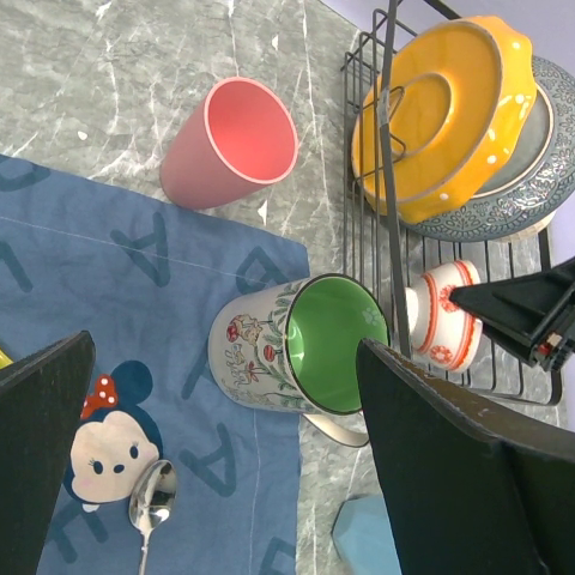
The axial distance from the jaws to the pink cup is 259 millimeters.
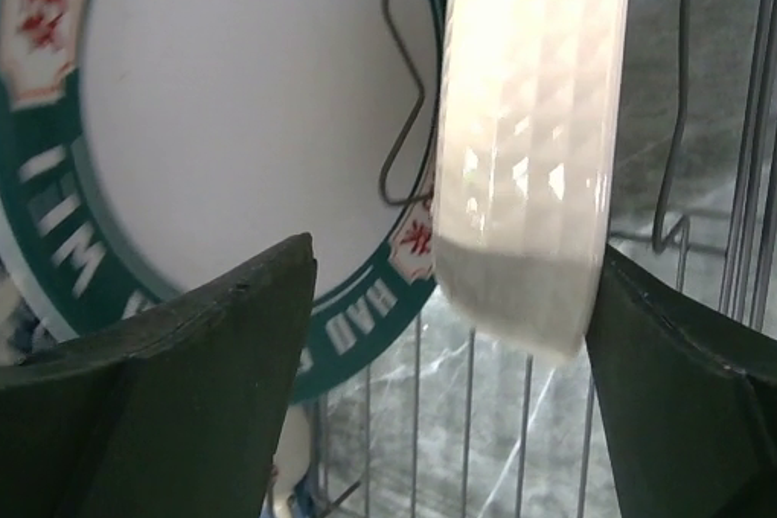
The axial distance from the jaws to the teal-banded plate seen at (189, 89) is 38 millimeters.
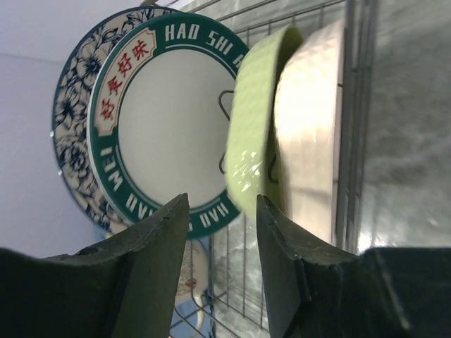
The axial distance from the jaws to the rack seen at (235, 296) is 35 millimeters.
